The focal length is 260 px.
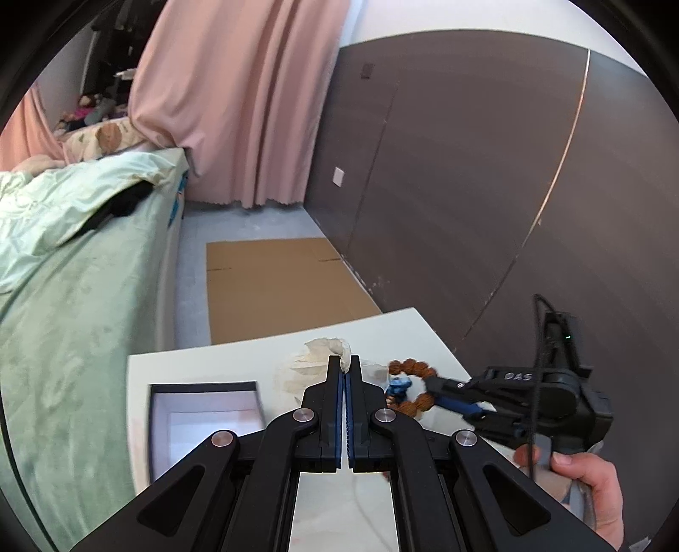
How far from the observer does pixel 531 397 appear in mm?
143

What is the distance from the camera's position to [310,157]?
1.468 meters

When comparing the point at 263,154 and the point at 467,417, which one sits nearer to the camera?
the point at 467,417

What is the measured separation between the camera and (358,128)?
3.546 feet

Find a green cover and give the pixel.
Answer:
[63,263]

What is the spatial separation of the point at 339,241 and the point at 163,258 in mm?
905

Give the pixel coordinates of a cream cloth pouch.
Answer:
(335, 350)

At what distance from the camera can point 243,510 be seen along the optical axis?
40 millimetres

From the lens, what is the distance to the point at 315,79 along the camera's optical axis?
3.646ft

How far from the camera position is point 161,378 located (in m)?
0.234

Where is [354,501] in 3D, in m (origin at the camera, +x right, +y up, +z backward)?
(0.012, -0.197, -0.192)

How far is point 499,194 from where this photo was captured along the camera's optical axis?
568mm

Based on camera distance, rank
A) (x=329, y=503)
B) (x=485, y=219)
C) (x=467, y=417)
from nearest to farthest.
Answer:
(x=329, y=503), (x=467, y=417), (x=485, y=219)

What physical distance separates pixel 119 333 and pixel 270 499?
363mm

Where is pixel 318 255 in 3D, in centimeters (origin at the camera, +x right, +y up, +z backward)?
(-12.0, 20.0, -132.8)

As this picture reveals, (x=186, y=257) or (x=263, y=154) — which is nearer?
(x=186, y=257)

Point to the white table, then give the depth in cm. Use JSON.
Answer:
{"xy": [237, 364], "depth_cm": 28.2}

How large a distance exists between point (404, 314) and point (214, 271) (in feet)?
3.076

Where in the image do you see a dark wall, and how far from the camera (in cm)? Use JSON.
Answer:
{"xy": [488, 191], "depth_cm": 59.9}

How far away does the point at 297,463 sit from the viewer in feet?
0.211

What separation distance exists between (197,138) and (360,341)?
1437mm
